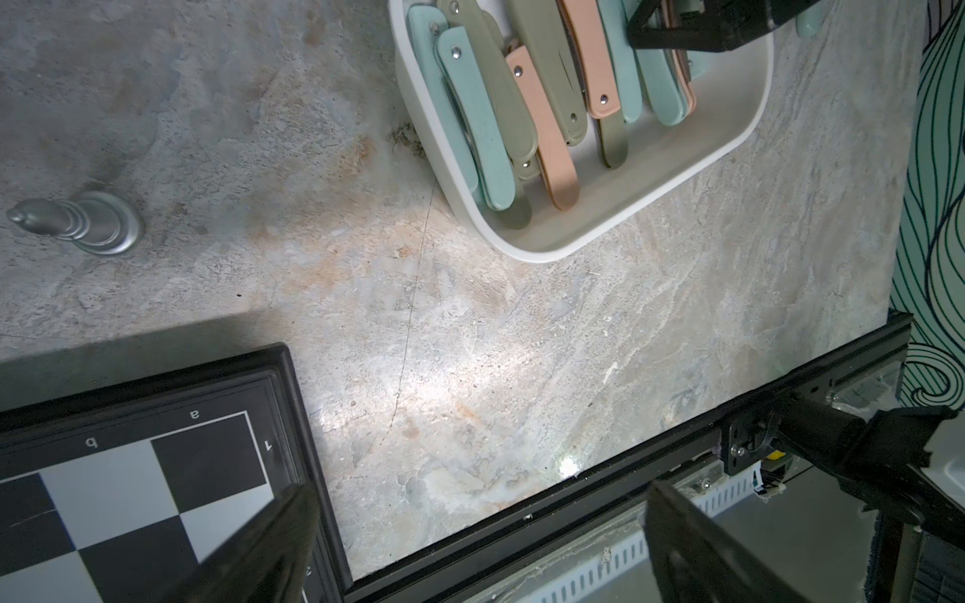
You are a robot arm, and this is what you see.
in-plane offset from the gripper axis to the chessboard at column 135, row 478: 0.16 m to the left and 0.05 m down
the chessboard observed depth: 0.16 m
